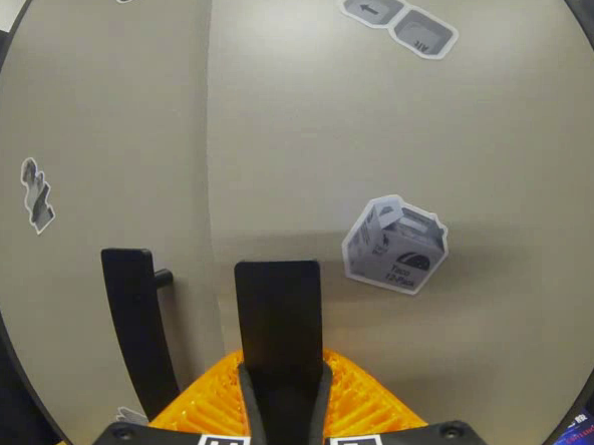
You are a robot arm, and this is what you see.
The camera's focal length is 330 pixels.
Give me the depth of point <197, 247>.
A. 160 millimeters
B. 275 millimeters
A
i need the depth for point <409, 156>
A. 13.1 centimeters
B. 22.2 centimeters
A
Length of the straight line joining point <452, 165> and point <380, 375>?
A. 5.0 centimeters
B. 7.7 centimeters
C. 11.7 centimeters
C
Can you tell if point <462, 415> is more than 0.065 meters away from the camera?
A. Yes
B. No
A
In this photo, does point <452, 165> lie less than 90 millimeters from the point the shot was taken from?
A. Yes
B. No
B
